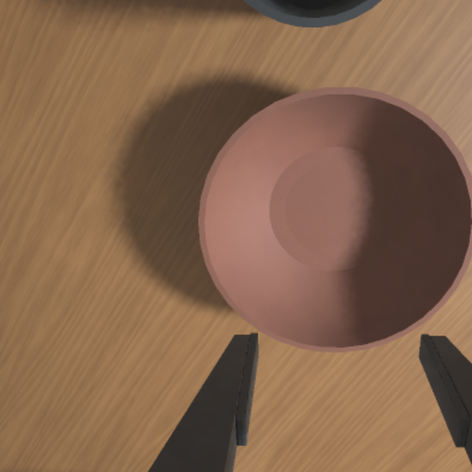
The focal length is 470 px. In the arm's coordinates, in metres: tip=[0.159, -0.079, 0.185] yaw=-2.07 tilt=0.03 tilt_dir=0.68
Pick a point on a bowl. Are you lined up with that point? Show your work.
Bowl: pixel (338, 219)
Spot straight below the gripper: (323, 192)
Error right in the picture ≈ 0.008 m
Error up in the picture ≈ -0.015 m
Picture right, in the arm's axes = (cos(yaw), sin(yaw)) = (cos(-2.07), sin(-2.07)) = (-0.479, -0.878)
Picture up, in the arm's axes = (-sin(yaw), cos(yaw)) = (0.878, -0.479)
Move = error right * picture right + error up * picture up = 0.008 * (-0.479, -0.878) + (-0.015) * (0.878, -0.479) = (-0.017, 0.000) m
Goal = tip + move = (0.159, -0.079) + (-0.017, 0.000) = (0.142, -0.079) m
Length of the move = sqrt((-0.017)^2 + 0.000^2) = 0.017 m
Lined up (within 0.02 m)? 0.017 < 0.02, so yes
